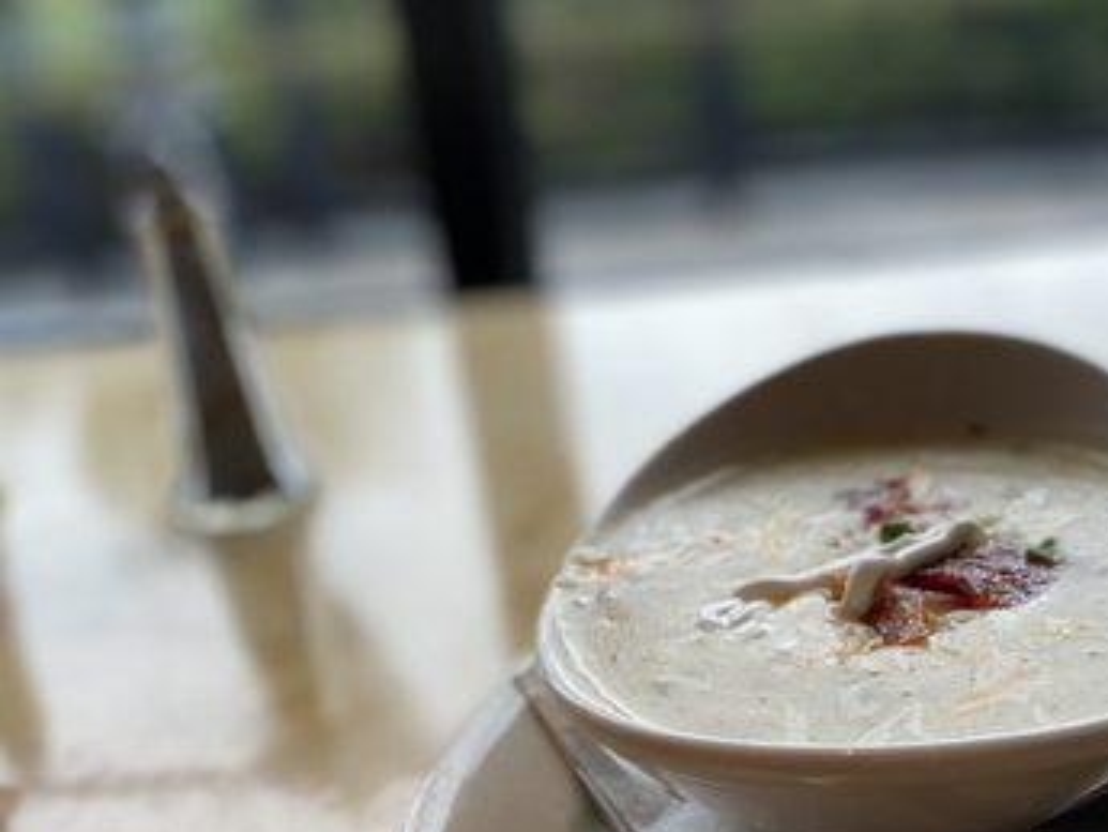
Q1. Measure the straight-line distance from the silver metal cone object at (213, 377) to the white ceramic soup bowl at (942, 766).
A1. approx. 0.463 m

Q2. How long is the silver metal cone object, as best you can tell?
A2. approx. 0.127 m

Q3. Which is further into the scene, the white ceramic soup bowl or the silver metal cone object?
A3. the silver metal cone object

